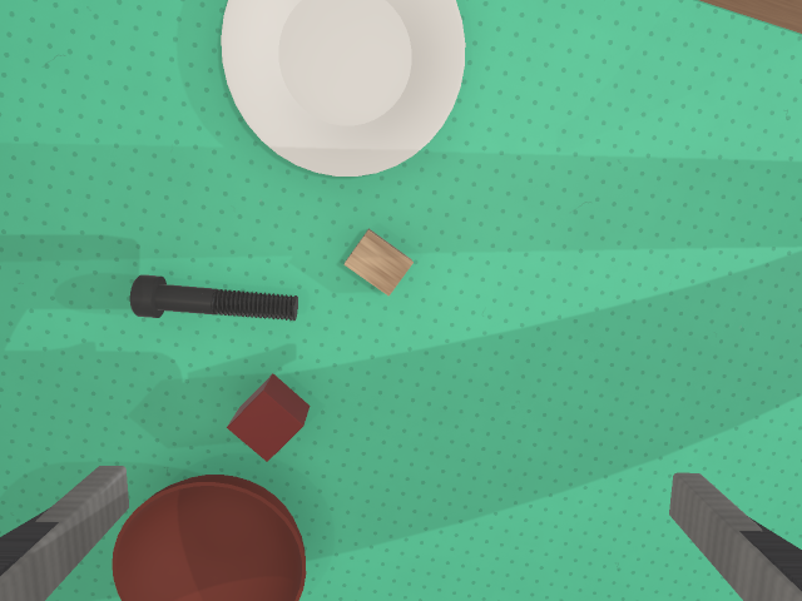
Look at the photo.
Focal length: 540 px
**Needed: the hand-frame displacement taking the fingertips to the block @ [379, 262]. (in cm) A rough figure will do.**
left by 2 / up by 1 / forward by 30

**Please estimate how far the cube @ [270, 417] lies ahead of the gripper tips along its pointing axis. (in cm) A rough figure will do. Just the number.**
28

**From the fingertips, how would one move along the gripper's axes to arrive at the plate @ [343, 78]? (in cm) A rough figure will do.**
left by 4 / up by 14 / forward by 31

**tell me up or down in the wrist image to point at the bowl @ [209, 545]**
down

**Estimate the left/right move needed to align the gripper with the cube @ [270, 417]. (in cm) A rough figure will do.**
left by 10

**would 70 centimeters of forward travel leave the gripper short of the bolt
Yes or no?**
no

